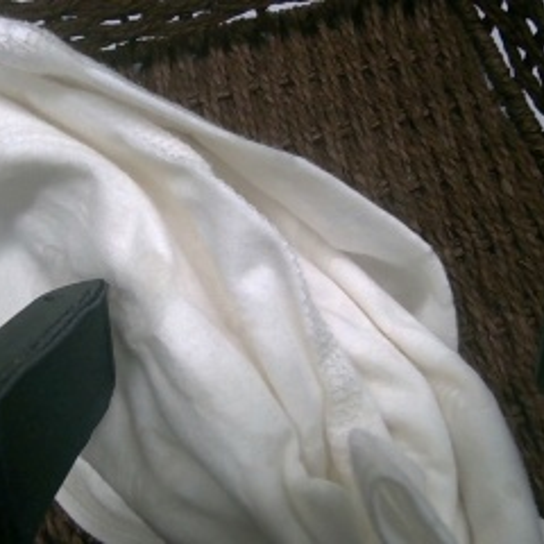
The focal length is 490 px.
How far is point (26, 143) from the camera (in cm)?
8.2
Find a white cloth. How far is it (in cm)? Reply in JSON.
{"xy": [245, 295], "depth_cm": 8.3}
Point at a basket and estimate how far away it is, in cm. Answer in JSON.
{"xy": [427, 125], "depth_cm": 16.8}
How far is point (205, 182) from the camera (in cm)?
8.2
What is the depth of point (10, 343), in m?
0.07
